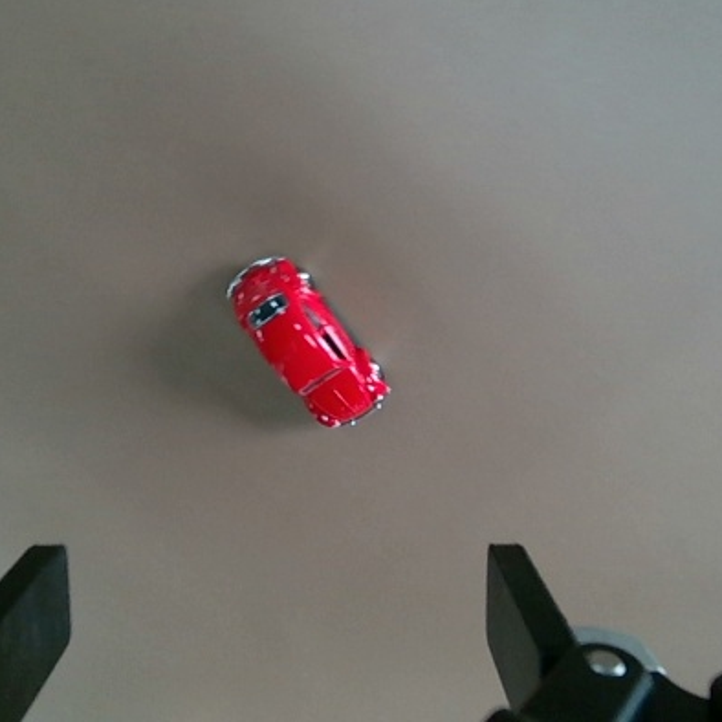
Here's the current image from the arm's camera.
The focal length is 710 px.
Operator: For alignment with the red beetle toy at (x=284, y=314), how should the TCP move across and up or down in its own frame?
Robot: Left: 1.1 centimetres / up: 3.0 centimetres
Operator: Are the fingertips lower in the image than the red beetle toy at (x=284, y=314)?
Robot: Yes
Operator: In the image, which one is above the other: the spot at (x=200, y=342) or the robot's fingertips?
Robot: The spot at (x=200, y=342)
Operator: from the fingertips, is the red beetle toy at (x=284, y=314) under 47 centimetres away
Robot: Yes
